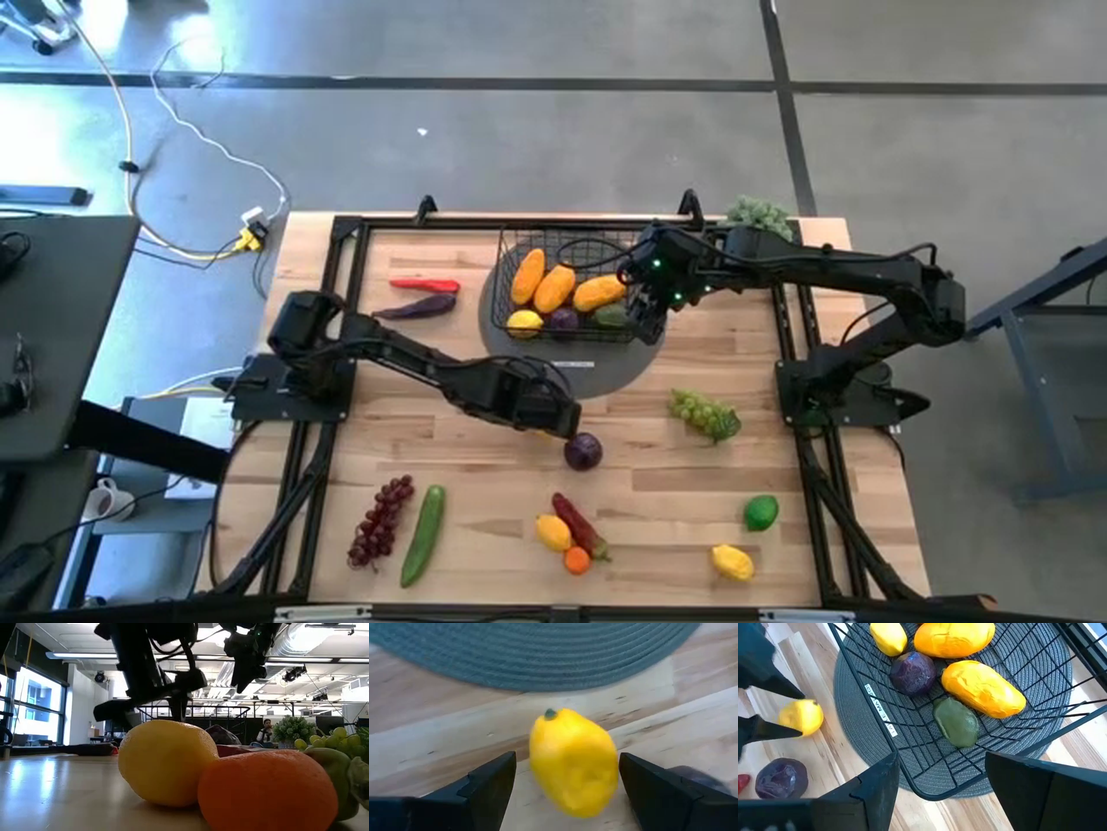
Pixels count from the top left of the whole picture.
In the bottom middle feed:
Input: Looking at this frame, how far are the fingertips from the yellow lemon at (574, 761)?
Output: That's about 0.6 cm.
